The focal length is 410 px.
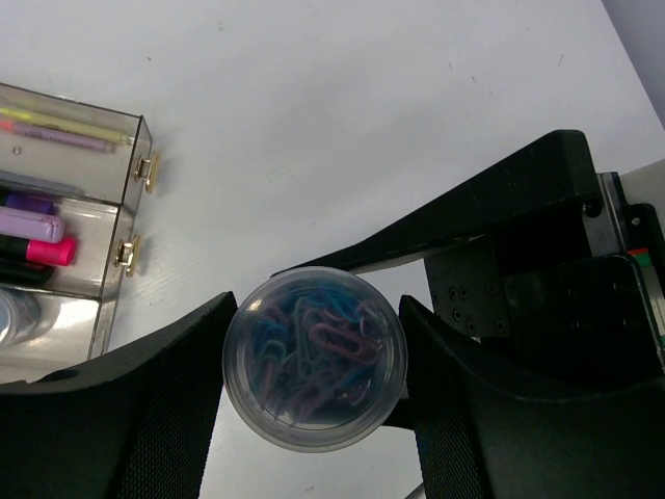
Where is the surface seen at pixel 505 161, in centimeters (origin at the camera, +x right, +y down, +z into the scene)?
(5.5, -2.8, 12.7)

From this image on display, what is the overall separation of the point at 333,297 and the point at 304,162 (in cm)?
33.7

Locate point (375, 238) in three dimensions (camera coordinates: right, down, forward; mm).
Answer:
(17, -5, 153)

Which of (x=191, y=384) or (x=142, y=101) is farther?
(x=142, y=101)

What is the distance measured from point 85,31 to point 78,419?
1.489ft

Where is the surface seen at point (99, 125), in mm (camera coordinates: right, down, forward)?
(-221, -121, 385)

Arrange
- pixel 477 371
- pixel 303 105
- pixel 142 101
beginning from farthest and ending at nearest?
pixel 303 105 → pixel 142 101 → pixel 477 371

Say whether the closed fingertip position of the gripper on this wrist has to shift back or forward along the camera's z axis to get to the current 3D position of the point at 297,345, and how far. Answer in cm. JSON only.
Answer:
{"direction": "back", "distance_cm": 2.2}

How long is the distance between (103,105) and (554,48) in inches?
22.59

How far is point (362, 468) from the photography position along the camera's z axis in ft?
1.478

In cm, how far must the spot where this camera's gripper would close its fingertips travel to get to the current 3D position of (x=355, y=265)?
2.1

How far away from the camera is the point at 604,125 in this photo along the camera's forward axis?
57.7cm

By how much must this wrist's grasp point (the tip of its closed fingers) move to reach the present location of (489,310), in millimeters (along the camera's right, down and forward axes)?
(70, 6, 13)

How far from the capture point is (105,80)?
0.393 metres

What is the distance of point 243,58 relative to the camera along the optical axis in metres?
0.433

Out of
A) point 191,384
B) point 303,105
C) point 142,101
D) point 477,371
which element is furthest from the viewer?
point 303,105

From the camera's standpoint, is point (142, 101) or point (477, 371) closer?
point (477, 371)

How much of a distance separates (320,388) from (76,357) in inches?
13.64

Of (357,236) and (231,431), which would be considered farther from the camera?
(357,236)

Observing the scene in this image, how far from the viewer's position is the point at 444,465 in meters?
0.089

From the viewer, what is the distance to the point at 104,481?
0.071m

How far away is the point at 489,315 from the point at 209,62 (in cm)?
39.2

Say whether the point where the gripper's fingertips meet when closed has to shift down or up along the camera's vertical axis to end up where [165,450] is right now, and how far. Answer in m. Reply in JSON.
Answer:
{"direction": "down", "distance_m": 0.027}

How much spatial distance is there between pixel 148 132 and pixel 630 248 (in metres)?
0.391

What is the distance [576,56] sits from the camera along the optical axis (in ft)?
1.863

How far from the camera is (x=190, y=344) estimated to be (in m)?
0.106

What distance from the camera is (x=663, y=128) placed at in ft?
2.005
